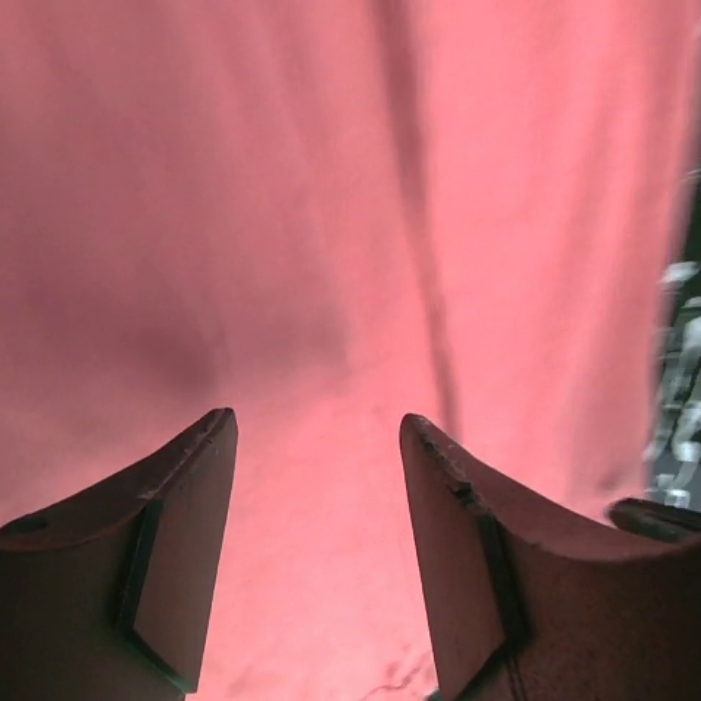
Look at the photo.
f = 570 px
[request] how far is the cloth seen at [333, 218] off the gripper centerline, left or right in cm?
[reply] 0.4 to the right
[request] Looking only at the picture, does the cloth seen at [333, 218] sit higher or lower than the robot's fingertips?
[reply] higher
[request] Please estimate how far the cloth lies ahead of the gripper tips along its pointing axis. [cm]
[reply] 4.9
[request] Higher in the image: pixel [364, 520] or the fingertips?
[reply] the fingertips
